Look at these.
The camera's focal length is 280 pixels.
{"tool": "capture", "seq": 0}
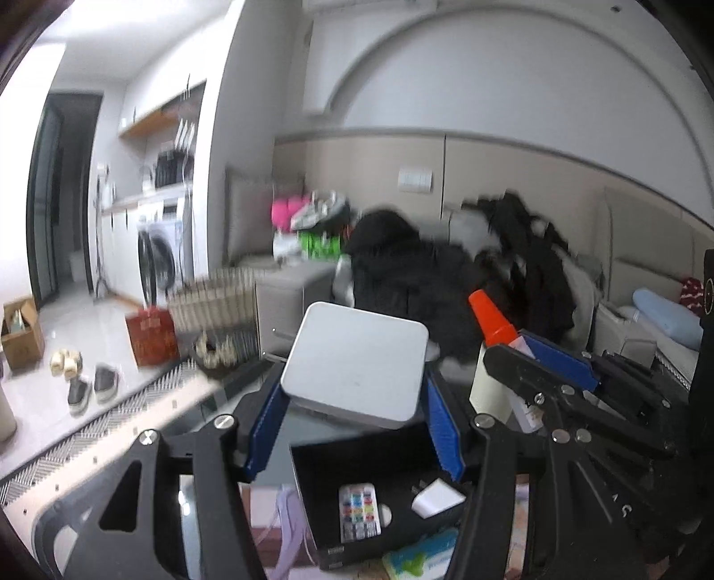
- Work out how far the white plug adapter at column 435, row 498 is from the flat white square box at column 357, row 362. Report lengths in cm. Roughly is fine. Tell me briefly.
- I'd say 22 cm.
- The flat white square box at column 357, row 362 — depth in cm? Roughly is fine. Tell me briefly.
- Depth: 11 cm.
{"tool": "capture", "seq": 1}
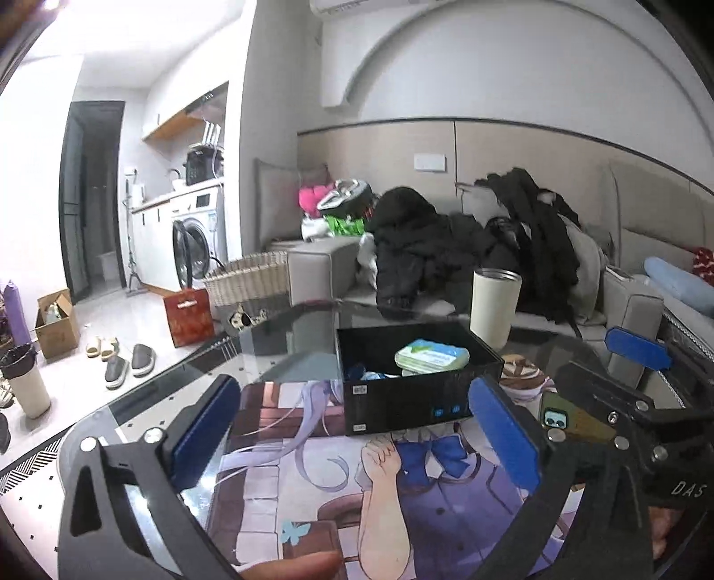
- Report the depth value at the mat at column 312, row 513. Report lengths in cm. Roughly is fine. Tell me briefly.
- Somewhere near 17 cm.
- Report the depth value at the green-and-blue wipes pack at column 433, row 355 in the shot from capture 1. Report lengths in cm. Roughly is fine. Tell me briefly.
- Estimated at 30 cm.
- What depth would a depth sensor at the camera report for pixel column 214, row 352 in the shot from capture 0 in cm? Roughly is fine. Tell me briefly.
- Its depth is about 101 cm.
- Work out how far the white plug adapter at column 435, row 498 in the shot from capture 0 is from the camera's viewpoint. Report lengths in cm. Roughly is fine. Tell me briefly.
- That's 21 cm.
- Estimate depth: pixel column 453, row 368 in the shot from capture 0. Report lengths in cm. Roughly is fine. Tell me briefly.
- About 69 cm.
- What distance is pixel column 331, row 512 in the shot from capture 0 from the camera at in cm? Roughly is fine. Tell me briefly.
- 22 cm from the camera.
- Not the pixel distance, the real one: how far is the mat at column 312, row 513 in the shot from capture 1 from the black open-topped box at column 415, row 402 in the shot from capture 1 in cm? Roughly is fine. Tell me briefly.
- I'd say 15 cm.
